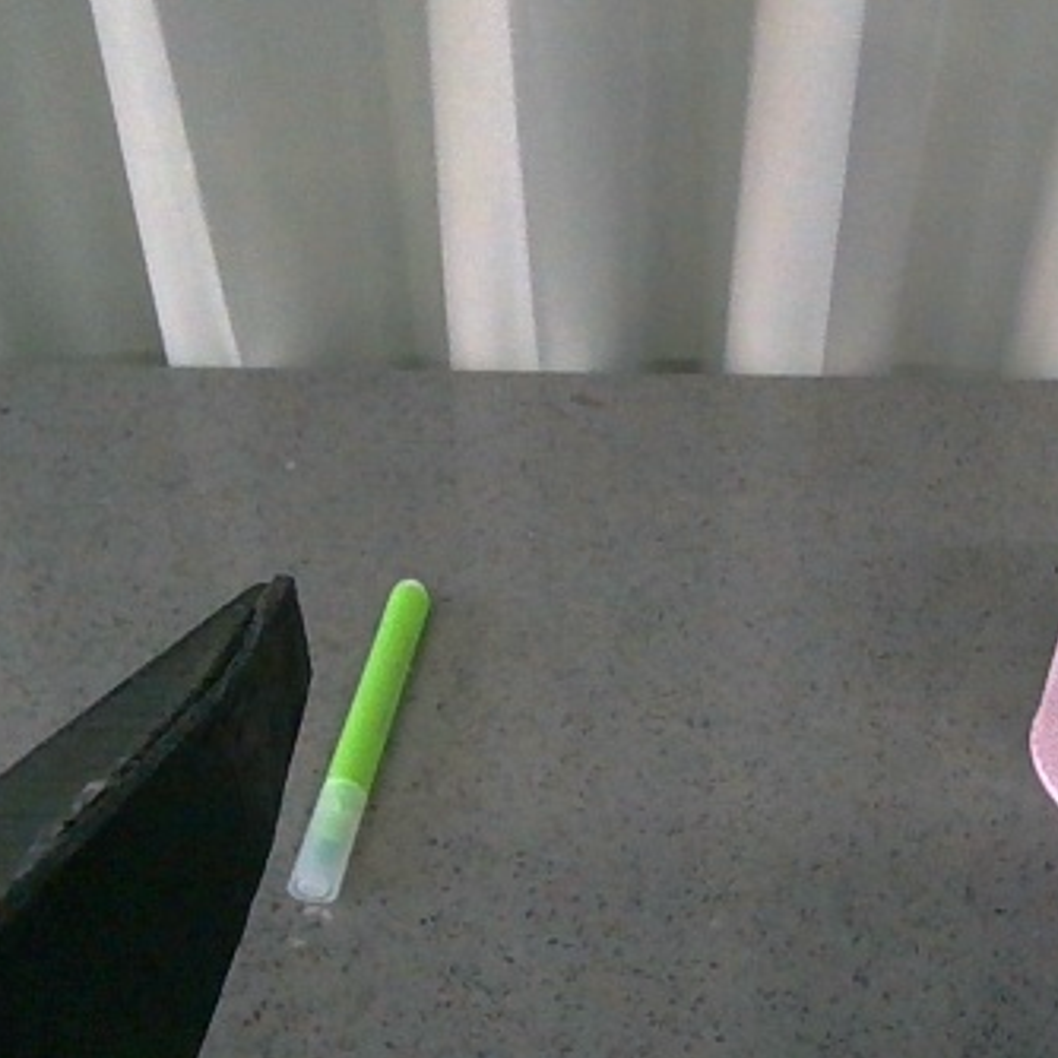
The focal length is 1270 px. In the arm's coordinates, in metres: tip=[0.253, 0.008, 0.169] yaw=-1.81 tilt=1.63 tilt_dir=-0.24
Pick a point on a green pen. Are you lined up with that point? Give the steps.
Green pen: pixel (343, 803)
Going straight down, the gripper lands: below the image
Offset right in the image: about -0.112 m
Offset up in the image: about 0.220 m
Image right, in the arm's axes = (cos(yaw), sin(yaw)) = (cos(-1.81), sin(-1.81)) = (-0.237, -0.972)
Image up, in the arm's axes = (-sin(yaw), cos(yaw)) = (0.972, -0.237)
Move = offset right * image right + offset up * image up = -0.112 * (-0.237, -0.972) + 0.220 * (0.972, -0.237) = (0.240, 0.057) m
Target = tip + move = (0.253, 0.008) + (0.240, 0.057) = (0.493, 0.065) m
Length of the move = sqrt(0.240^2 + 0.057^2) = 0.247 m
Lined up (within 0.02 m)? 0.247 >= 0.02, so no
